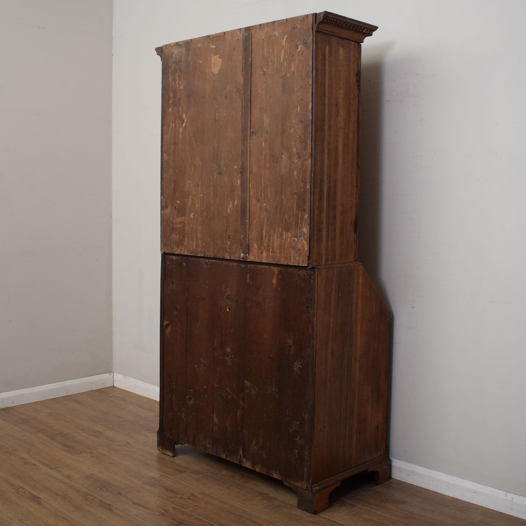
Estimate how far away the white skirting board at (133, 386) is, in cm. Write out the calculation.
Edges: (113, 379), (159, 394)
True size ≈ 31.6 cm
Size in pixels = √((159 - 113)² + (394 - 379)²) = 48 px
Focal length ≈ 620 px
Distance = focal length · true size / size in pixels = 620 · 31.6 / 48 = 408.2 cm
